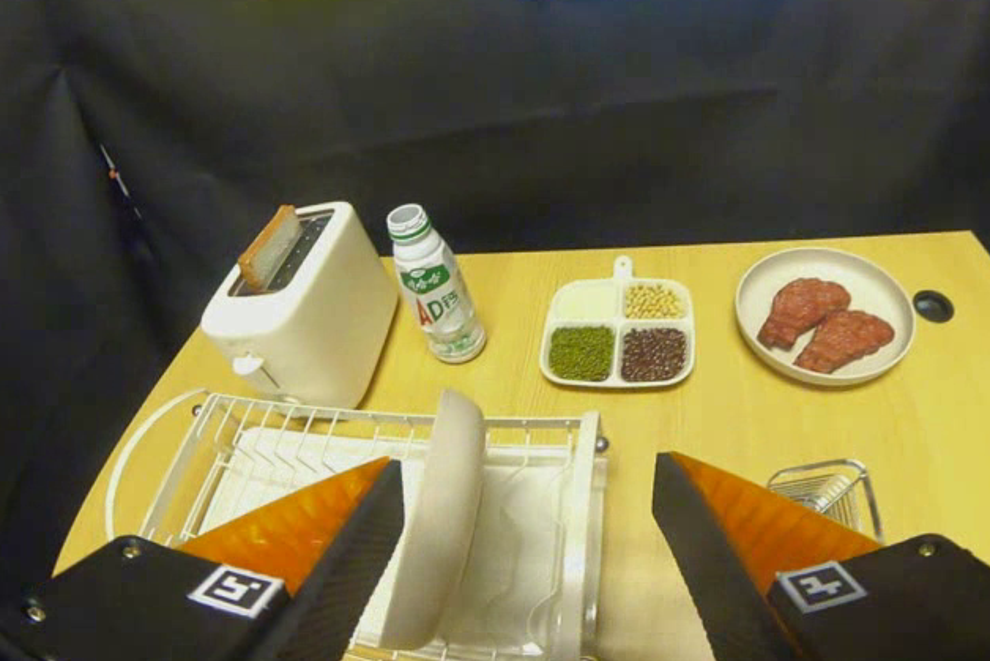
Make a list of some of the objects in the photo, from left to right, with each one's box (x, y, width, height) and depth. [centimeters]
1. white toaster: [202, 202, 197, 207]; 44.0 cm
2. bread slice: [238, 205, 63, 87]; 44.9 cm
3. white bottle: [386, 204, 101, 159]; 46.5 cm
4. white divided tray: [539, 256, 156, 132]; 57.6 cm
5. white plate: [736, 248, 180, 139]; 50.7 cm
6. fried chicken piece: [758, 278, 93, 72]; 50.7 cm
7. fried chicken piece: [795, 309, 100, 65]; 45.3 cm

